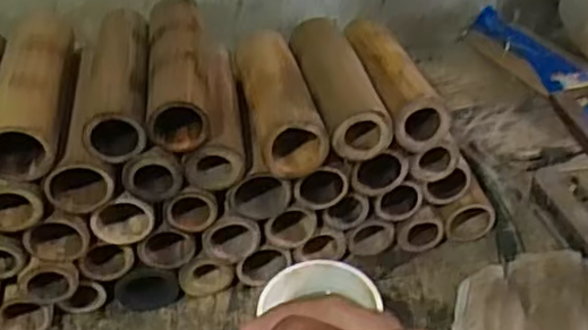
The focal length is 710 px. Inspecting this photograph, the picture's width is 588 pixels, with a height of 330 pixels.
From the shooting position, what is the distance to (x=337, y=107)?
601 millimetres

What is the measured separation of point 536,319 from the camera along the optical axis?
0.64 metres

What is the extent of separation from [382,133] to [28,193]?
0.964 feet

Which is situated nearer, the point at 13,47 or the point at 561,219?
the point at 13,47

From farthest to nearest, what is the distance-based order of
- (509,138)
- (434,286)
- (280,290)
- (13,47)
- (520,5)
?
(520,5) > (509,138) > (434,286) > (13,47) > (280,290)

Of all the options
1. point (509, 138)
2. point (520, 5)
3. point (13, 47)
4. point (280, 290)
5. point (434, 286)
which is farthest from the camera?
point (520, 5)

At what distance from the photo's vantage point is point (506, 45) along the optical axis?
101.2 centimetres

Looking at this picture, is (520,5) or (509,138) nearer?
(509,138)

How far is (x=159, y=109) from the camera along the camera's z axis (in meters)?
0.55

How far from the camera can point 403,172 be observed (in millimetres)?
654

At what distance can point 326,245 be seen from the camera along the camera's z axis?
0.72m

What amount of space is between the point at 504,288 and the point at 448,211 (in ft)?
0.32

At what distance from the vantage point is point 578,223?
0.69 meters

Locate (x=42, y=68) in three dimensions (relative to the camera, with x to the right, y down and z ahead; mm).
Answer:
(-209, -80, 597)

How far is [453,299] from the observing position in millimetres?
679

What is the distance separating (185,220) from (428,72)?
517 millimetres

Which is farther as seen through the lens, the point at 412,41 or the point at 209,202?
the point at 412,41

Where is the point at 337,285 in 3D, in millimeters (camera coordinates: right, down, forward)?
(34, 95, 560)

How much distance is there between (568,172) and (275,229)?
0.32 m

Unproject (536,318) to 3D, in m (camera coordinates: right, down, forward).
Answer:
(0.220, 0.139, 0.637)

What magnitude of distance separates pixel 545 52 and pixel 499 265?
0.40 m

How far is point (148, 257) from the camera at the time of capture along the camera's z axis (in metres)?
0.66
